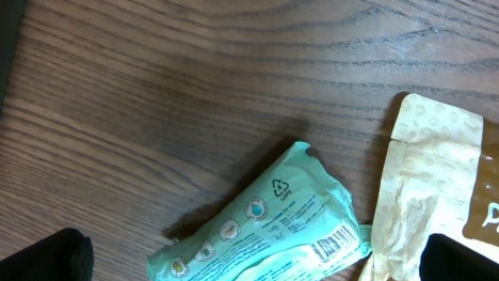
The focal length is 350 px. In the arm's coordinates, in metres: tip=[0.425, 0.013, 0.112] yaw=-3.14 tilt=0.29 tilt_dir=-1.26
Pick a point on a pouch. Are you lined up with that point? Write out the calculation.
Pouch: at (475, 223)
Where the gripper would land: (267, 147)
Gap right in the image ≈ 0.105 m
Gap up in the image ≈ -0.026 m
Image right, in the arm's axes = (cos(yaw), sin(yaw)) = (cos(-3.14), sin(-3.14)) = (-1.000, -0.002)
Image up, in the arm's axes = (-sin(yaw), cos(yaw)) = (0.002, -1.000)
Move = gap right × image right + gap up × image up = 0.105 × (-1.000, -0.002) + (-0.026) × (0.002, -1.000) = (-0.105, 0.026) m
New position = tip + move = (0.425, 0.013) + (-0.105, 0.026) = (0.320, 0.039) m
Distance to move = √((-0.105)² + 0.026²) = 0.108 m
Lined up (within 0.02 m)? 0.108 ≥ 0.02, so no
